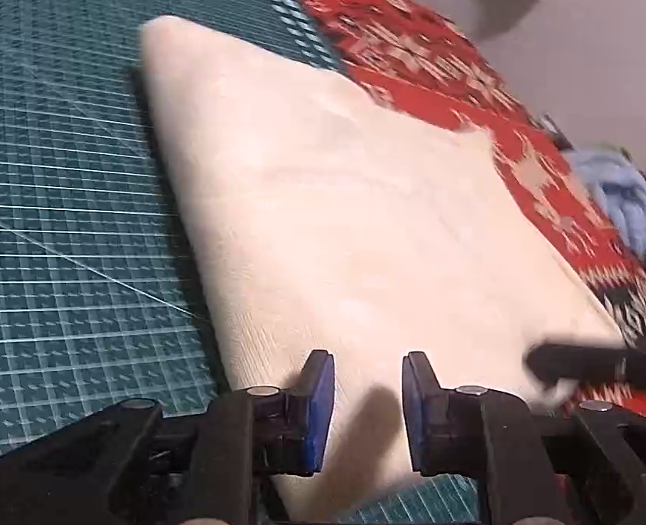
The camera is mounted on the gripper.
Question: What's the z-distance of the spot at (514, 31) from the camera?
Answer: approximately 152.2 centimeters

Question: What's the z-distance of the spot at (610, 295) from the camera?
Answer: approximately 44.1 centimeters

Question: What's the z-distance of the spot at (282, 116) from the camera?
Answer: approximately 23.2 centimeters

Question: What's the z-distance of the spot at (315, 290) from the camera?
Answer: approximately 18.3 centimeters

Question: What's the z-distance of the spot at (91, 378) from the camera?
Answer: approximately 15.8 centimeters

